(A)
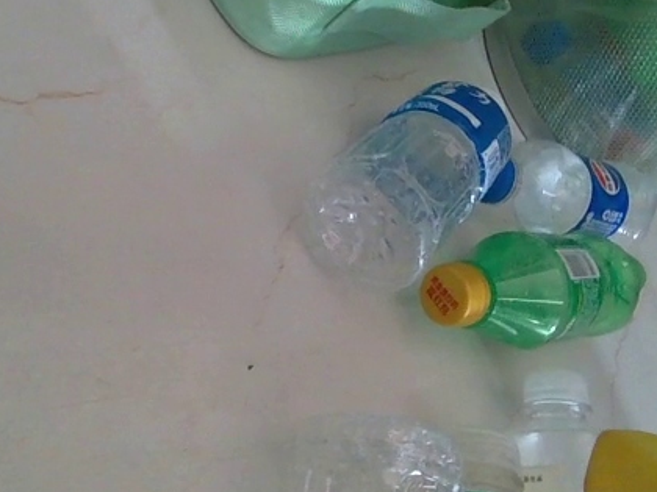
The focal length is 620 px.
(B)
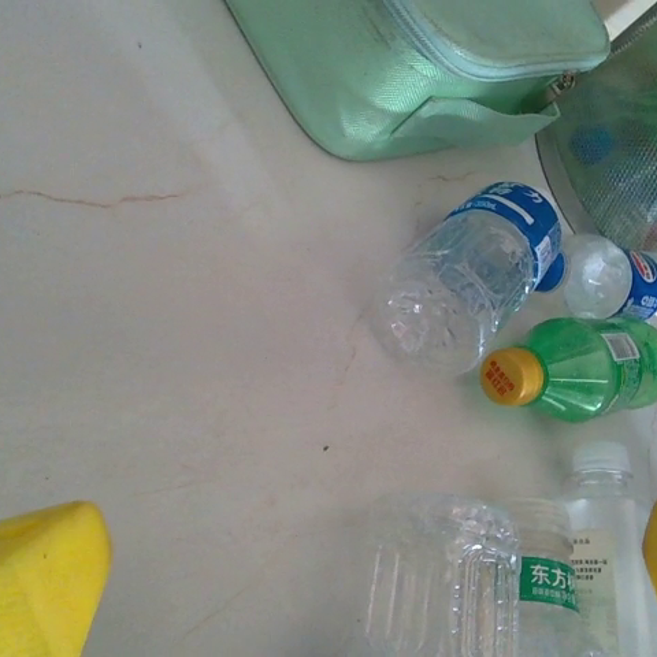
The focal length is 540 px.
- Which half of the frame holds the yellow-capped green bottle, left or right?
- right
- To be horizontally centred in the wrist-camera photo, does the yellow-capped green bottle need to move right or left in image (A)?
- left
